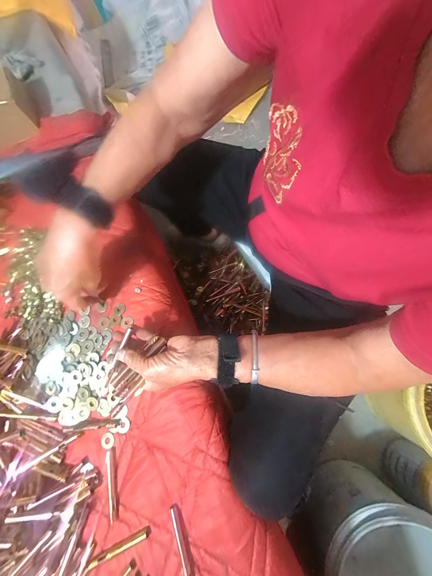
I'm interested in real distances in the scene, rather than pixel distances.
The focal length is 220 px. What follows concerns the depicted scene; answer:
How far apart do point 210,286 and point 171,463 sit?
44.2 centimetres

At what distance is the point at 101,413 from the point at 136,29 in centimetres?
170.0

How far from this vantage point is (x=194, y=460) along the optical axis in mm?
318

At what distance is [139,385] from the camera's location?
30.4cm

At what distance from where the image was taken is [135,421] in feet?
1.134

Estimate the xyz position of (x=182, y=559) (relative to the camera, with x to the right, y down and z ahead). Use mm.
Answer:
(-43, 351, 288)

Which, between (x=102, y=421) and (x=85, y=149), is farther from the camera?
(x=85, y=149)

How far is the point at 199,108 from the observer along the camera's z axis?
0.877 ft

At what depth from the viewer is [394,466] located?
585 millimetres

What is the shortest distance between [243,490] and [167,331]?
9.13 inches

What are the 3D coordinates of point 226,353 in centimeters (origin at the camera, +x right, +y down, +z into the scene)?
(1.3, 8.2, 28.0)

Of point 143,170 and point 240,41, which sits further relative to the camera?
point 143,170

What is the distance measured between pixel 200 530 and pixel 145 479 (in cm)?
9.6

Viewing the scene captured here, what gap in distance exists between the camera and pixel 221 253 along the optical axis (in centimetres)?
84.3

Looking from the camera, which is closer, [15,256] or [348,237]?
[348,237]

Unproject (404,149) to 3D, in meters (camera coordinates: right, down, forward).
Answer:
(0.134, -0.098, 0.159)

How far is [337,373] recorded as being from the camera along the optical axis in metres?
0.264

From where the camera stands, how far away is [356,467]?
2.049 feet

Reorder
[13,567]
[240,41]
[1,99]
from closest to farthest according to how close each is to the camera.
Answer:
[240,41] < [13,567] < [1,99]

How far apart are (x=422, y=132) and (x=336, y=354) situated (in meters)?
0.218

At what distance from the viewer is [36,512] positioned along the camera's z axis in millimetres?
303

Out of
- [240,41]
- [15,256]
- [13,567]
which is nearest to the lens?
[240,41]

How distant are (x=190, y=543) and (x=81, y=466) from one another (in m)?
0.186
